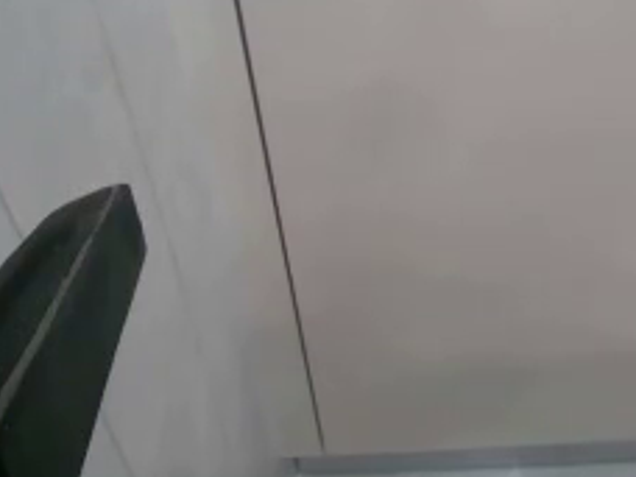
If you measured from the camera, would the point at 587,235 or the point at 489,417 be closer?
a. the point at 587,235
b. the point at 489,417
a

Of the point at 411,274 and the point at 444,408, which has the smaller depth?
a. the point at 411,274
b. the point at 444,408
a

distance camera the point at 428,246
a. 109.7cm
b. 224.4cm
c. 53.6cm
d. 458.8cm
c

In this picture, how far from the camera is the point at 617,90?
a. 92.7cm
b. 45.7cm
b

Looking at this photo, what's the depth of the point at 486,138?
a. 200.7cm
b. 410.5cm
c. 98.1cm
d. 48.0cm
d

